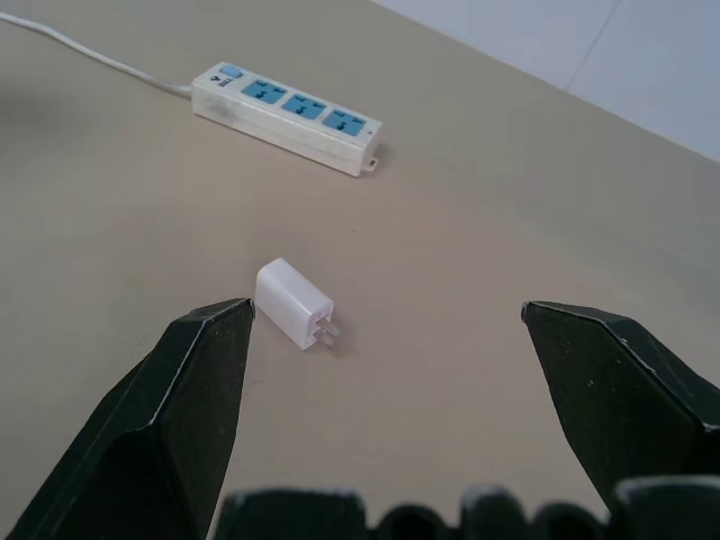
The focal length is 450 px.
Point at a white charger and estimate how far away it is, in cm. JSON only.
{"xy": [286, 297], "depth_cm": 23.3}
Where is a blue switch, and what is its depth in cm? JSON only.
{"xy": [228, 70], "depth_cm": 37.5}
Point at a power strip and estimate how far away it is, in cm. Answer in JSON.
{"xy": [245, 101], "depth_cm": 35.2}
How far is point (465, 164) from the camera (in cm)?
41.7
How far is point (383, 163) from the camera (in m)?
0.39
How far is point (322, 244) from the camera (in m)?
0.31
